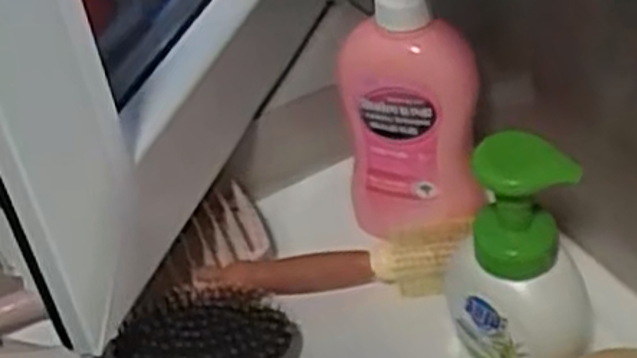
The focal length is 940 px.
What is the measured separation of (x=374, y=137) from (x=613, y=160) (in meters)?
0.17

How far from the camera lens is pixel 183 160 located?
844 mm

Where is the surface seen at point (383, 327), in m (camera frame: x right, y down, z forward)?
(0.043, 0.095, 0.621)

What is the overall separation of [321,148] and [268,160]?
40 mm

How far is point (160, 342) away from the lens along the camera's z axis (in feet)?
1.91

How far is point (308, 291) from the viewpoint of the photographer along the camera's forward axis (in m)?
0.63

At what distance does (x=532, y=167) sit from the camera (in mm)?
466

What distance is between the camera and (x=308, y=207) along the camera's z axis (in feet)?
2.34

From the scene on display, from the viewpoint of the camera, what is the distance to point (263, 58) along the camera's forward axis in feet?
2.66

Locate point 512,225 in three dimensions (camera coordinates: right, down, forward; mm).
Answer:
(107, 25, 517)

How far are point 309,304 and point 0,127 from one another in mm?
259

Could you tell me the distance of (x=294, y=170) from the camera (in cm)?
71.8

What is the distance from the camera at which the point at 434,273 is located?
2.039ft

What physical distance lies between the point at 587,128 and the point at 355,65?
0.19 m

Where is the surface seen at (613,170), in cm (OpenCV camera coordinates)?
(20.1, -0.5, 63.0)

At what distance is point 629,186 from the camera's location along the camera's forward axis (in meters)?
0.62
